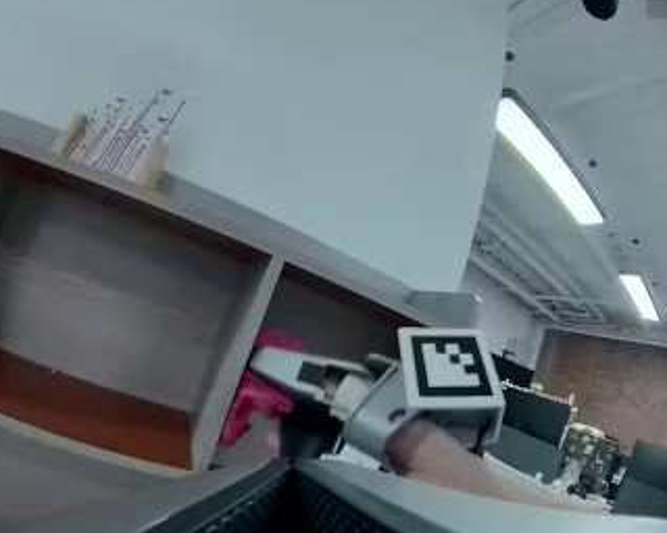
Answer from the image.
How far back from the lens is the point at (315, 59)?
Answer:
43.5 centimetres
How far from the camera would you say the point at (522, 300) is?
Answer:
451.7 centimetres
please estimate depth for the point at (505, 440)
Answer:
194.8 centimetres
